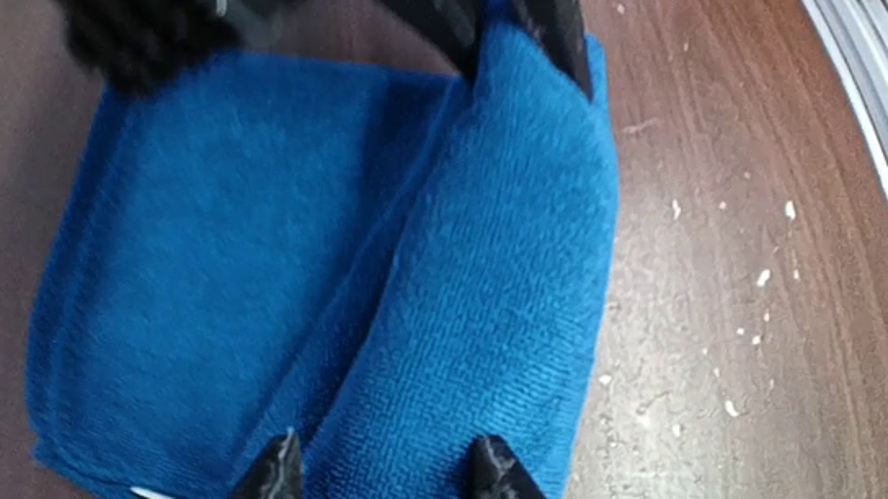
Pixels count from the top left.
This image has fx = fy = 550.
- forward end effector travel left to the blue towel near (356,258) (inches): 2.6
